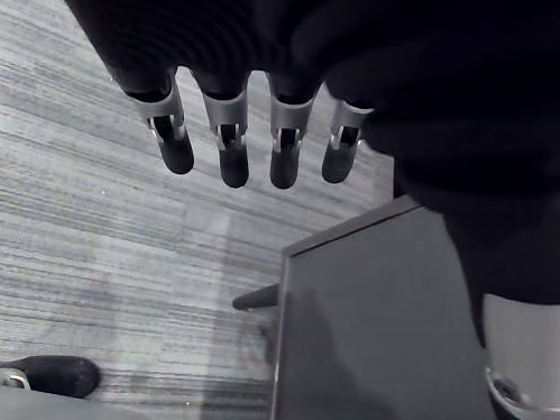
[request] Camera-to-surface at (69, 240) range? No need to be exact.
[reply] It's roughly 21 inches from the lens.
[request] Depth check: which is nearer the camera, the surface at (23, 298) or the surface at (467, 405)?
[reply] The surface at (467, 405) is nearer.
[request] the surface at (492, 348) further from lens than the surface at (544, 30)
Yes or no?
[reply] Yes
[request] How far is it from the surface at (467, 405) over to the surface at (240, 157)? No need to be exact.
[reply] approx 8 inches
[request] Between the surface at (544, 30) and the surface at (69, 240), what's the distance? No need to be exact.
[reply] Around 24 inches, point to point.
